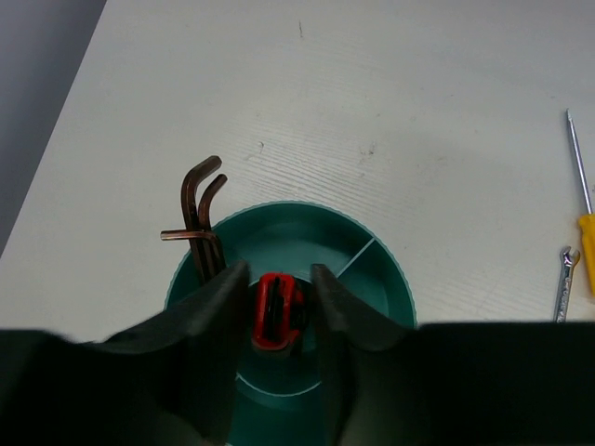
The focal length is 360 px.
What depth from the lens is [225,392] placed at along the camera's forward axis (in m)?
0.120

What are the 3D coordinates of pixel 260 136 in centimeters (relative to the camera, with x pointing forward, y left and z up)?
(32.3, 2.9, 8.2)

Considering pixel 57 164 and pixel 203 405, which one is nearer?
pixel 203 405

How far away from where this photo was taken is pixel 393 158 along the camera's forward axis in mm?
313

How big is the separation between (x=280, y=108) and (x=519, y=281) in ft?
0.816

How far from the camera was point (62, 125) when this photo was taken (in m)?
0.337

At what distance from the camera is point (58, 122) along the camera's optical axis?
338mm

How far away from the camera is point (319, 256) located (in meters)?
0.278

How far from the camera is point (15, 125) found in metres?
0.345

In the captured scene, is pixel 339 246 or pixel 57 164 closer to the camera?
pixel 339 246

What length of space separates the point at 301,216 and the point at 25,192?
0.960 feet

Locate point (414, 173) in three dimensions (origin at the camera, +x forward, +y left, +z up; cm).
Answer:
(31.0, -10.3, 4.7)

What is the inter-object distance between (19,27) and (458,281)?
0.445 meters

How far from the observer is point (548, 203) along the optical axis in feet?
0.982

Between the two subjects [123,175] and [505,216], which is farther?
[123,175]

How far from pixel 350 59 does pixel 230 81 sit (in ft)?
0.366

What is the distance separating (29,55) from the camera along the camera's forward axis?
0.339m
